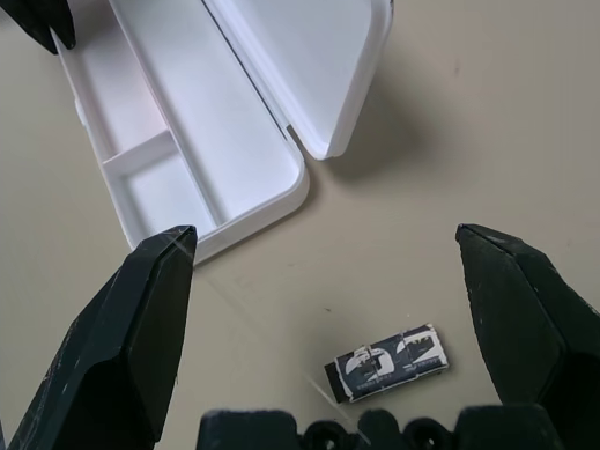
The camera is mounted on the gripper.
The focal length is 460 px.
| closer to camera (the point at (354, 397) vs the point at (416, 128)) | point at (354, 397) |
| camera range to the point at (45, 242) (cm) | 22 |
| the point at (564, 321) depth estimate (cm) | 8 |
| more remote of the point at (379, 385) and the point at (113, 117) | point at (113, 117) |
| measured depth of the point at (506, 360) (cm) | 9 |
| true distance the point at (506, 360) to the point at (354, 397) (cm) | 8 |
